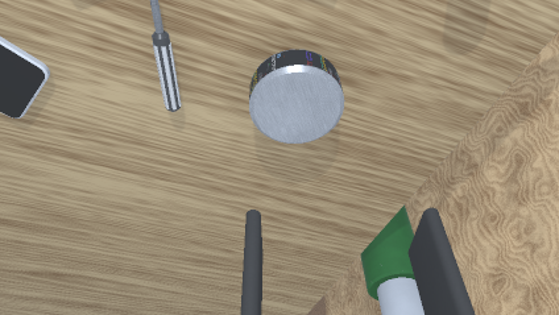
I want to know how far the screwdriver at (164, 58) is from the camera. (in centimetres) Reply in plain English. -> Around 35.5 centimeters.
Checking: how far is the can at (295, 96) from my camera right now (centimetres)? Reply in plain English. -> I'd say 36.1 centimeters.
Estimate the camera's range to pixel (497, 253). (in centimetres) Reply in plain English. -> I'd say 59.9 centimeters.
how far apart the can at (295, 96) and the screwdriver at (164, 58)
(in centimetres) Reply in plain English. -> My estimate is 11.7 centimeters.
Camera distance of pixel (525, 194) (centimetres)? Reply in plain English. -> The depth is 58.1 centimeters.
